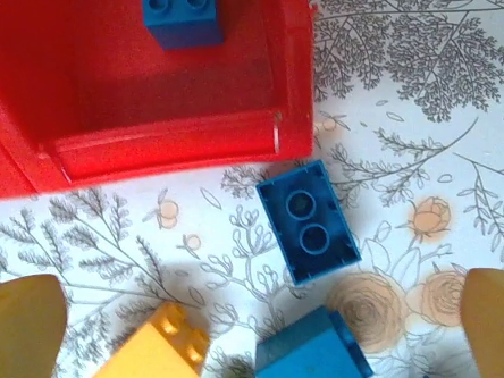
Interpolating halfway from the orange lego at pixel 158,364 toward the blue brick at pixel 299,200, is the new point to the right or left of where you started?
right

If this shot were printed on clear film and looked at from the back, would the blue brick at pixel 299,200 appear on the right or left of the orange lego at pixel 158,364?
left

